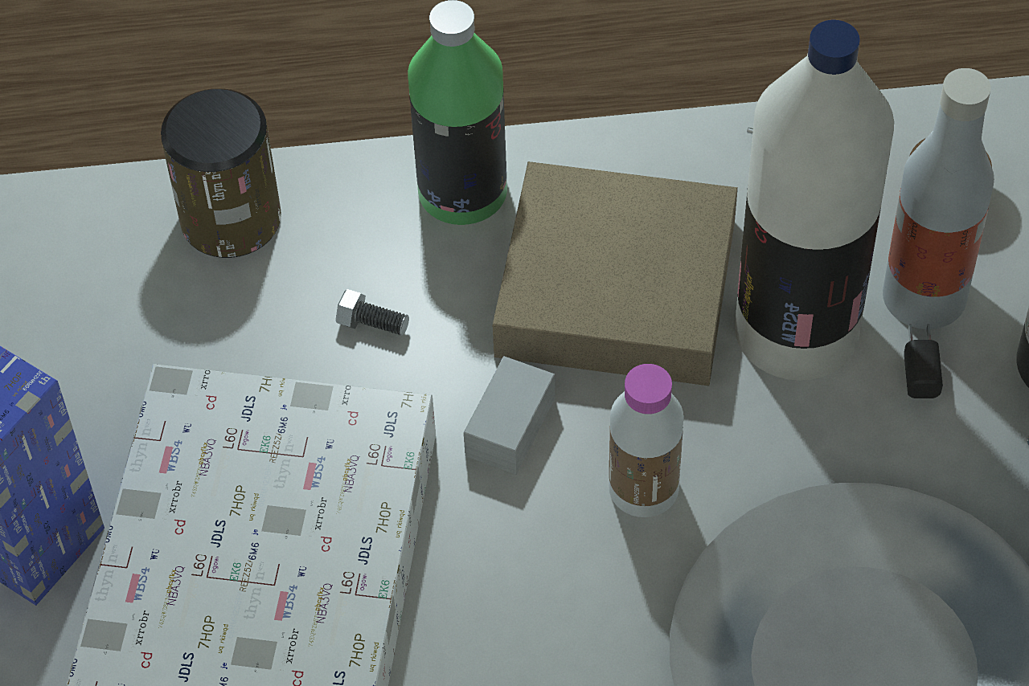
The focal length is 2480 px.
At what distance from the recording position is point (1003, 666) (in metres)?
1.593

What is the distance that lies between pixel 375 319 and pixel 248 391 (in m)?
0.120

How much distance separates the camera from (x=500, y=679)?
1606 mm

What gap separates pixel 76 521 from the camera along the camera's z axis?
163.4 cm

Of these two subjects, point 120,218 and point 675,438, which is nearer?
point 675,438

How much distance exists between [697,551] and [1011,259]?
0.334m

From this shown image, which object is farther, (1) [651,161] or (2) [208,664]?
(1) [651,161]

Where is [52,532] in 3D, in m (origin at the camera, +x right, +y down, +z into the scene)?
(-0.300, 0.124, 1.613)

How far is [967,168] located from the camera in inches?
63.70

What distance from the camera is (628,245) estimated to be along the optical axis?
1.746 metres

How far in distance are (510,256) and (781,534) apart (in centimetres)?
27.8

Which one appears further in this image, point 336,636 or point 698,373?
point 698,373

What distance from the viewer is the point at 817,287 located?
1.636m

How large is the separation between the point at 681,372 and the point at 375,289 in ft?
0.761

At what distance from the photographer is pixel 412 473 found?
1.634 meters

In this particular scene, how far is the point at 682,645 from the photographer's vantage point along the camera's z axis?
62.73 inches

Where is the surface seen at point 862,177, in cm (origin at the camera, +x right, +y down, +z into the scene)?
(21.7, -10.3, 154.8)

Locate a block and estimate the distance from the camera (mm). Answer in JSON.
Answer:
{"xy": [509, 415], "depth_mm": 1681}
